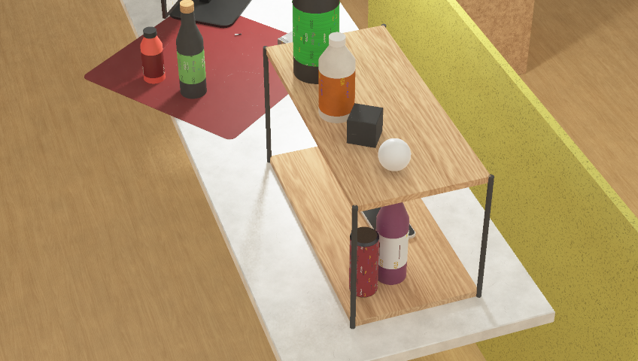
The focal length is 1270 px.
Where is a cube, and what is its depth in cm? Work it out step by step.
Position in the image: (365, 125)
Opposite edges: (361, 145), (368, 105)
Size in the image = √((368 − 361)² + (145 − 105)²) = 41 px
Physical size ≈ 7.2 cm
Distance = focal length × physical size ÷ size in the image = 1270 × 7.2 ÷ 41 = 223.0 cm
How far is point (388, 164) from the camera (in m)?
2.160
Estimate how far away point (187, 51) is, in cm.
277.2
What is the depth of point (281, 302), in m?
2.346
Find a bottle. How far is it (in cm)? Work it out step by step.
Position in the image: (393, 243)
Opposite edges: (379, 243), (407, 243)
Size in the image = 407 − 379 = 28 px
Physical size ≈ 5.1 cm
Distance = focal length × physical size ÷ size in the image = 1270 × 5.1 ÷ 28 = 231.3 cm
